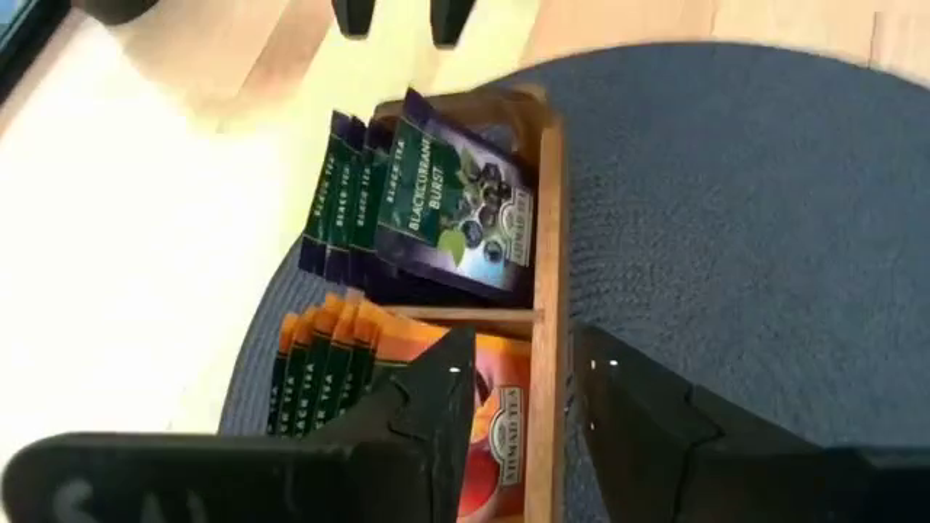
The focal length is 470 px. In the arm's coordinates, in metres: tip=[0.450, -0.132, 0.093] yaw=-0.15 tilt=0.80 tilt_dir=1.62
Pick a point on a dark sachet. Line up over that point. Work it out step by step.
Dark sachet: pixel (346, 128)
Spot straight below the gripper: (531, 384)
Offset right in the picture ≈ -0.063 m
Offset up in the picture ≈ 0.095 m
Picture right, in the arm's axes = (cos(yaw), sin(yaw)) = (cos(-0.15), sin(-0.15)) = (0.989, -0.149)
Picture up, in the arm's axes = (-sin(yaw), cos(yaw)) = (0.149, 0.989)
Move = offset right × picture right + offset up × picture up = -0.063 × (0.989, -0.149) + 0.095 × (0.149, 0.989) = (-0.048, 0.103) m
Target = tip + move = (0.450, -0.132) + (-0.048, 0.103) = (0.402, -0.029) m
Length of the move = √((-0.048)² + 0.103²) = 0.114 m
Lined up already (within 0.02 m)? 0.114 ≥ 0.02, so no
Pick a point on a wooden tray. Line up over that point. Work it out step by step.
Wooden tray: pixel (488, 106)
Spot straight below the gripper: (531, 384)
Offset right in the picture ≈ -0.009 m
Offset up in the picture ≈ 0.106 m
Picture right, in the arm's axes = (cos(yaw), sin(yaw)) = (cos(-0.15), sin(-0.15)) = (0.989, -0.149)
Picture up, in the arm's axes = (-sin(yaw), cos(yaw)) = (0.149, 0.989)
Move = offset right × picture right + offset up × picture up = -0.009 × (0.989, -0.149) + 0.106 × (0.149, 0.989) = (0.007, 0.106) m
Target = tip + move = (0.450, -0.132) + (0.007, 0.106) = (0.457, -0.026) m
Length of the move = √(0.007² + 0.106²) = 0.106 m
Lined up already (within 0.02 m)? 0.106 ≥ 0.02, so no
